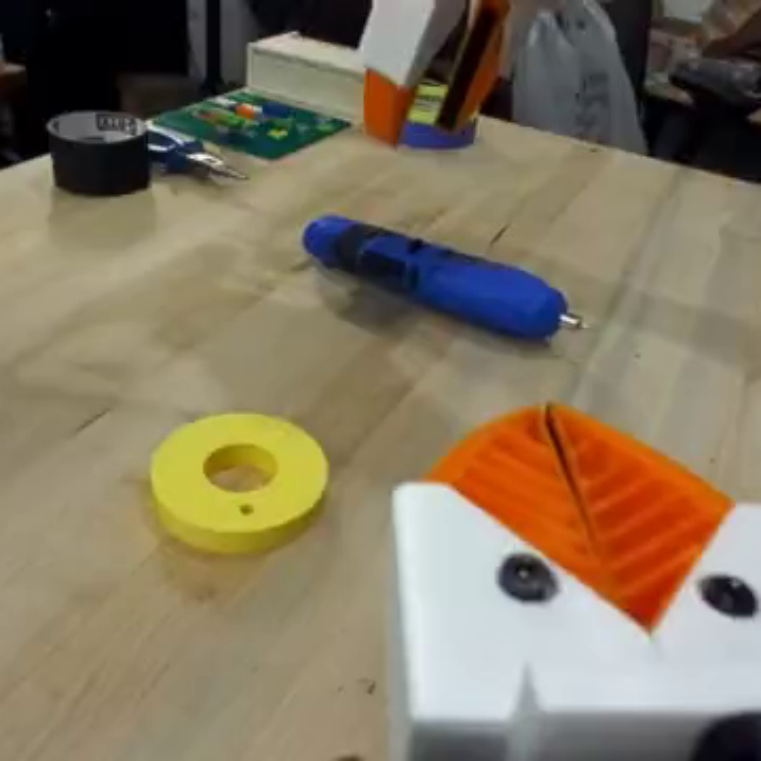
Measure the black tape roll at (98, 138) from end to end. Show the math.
Real size ≈ 8.0 cm
Edge pixels: (51, 154), (146, 154)
Apparent size = 146 − 51 = 95 px
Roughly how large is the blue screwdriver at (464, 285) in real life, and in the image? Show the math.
Real size ≈ 22.1 cm
Edge pixels: (305, 232), (581, 324)
Apparent size = √((581 − 305)² + (324 − 232)²) = 291 px
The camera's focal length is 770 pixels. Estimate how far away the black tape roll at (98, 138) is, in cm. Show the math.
Depth = focal length × real size / apparent size = 770 × 8.0 / 95 = 64.8 cm
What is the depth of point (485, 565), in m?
0.112
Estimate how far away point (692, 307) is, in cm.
61.3
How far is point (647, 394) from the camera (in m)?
0.506
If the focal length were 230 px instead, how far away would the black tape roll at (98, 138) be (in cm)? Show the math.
Depth = focal length × real size / apparent size = 230 × 8.0 / 95 = 19.4 cm
